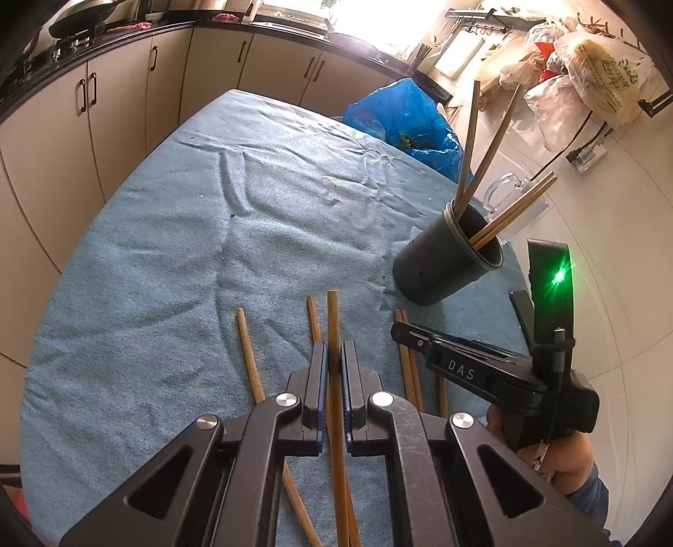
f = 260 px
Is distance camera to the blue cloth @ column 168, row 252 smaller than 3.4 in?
No.

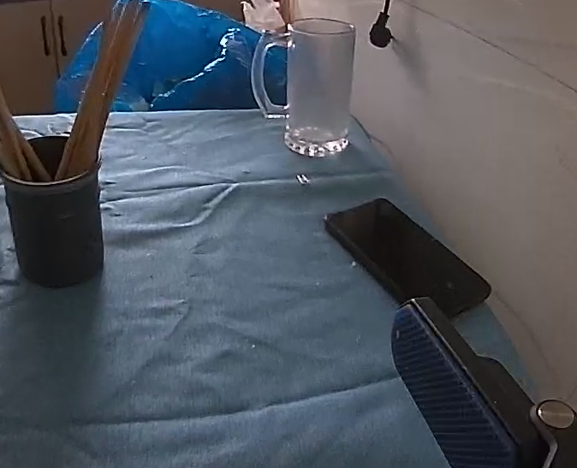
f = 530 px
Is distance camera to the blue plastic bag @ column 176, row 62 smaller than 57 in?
Yes.

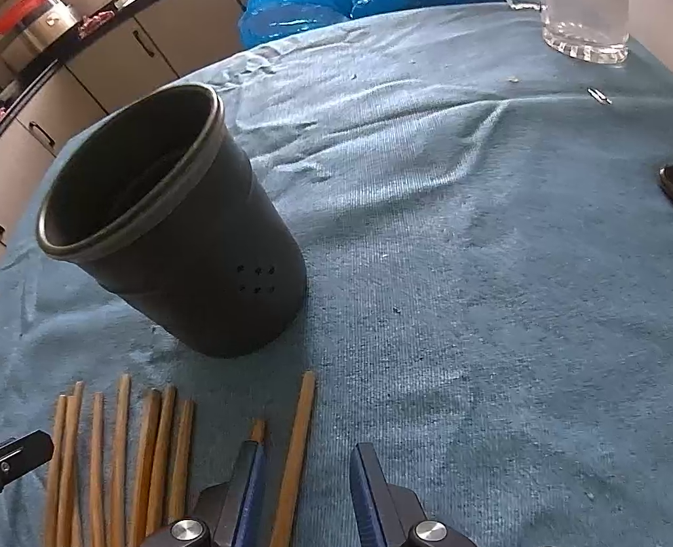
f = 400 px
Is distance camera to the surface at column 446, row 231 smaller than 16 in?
Yes.

